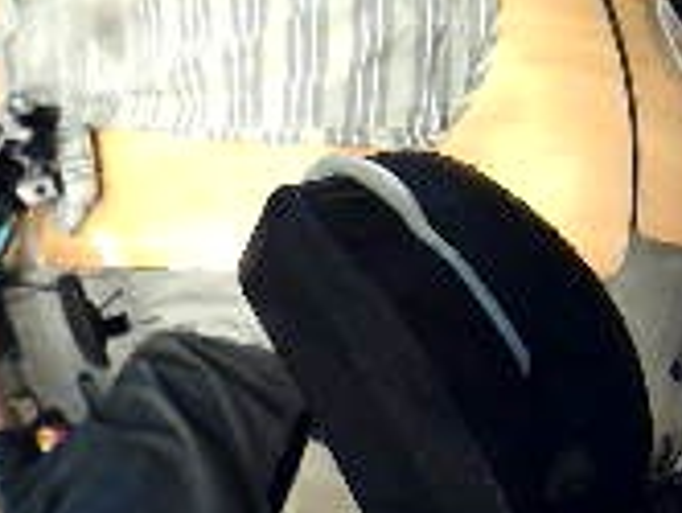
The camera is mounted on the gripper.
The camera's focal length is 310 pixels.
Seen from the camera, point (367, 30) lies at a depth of 25.8 cm.
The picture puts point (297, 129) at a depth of 29.5 cm.
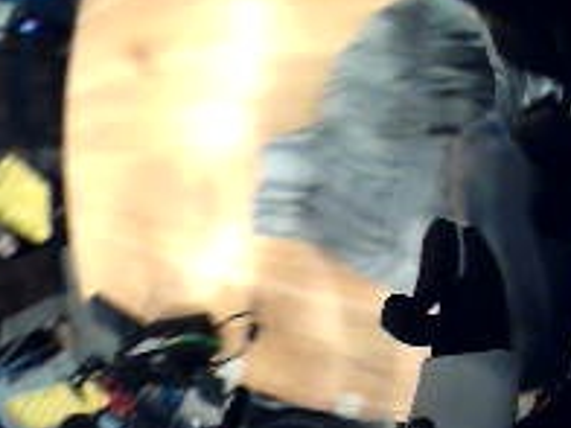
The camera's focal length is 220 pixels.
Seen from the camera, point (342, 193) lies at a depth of 30.5 cm.
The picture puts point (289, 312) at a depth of 35.6 cm.
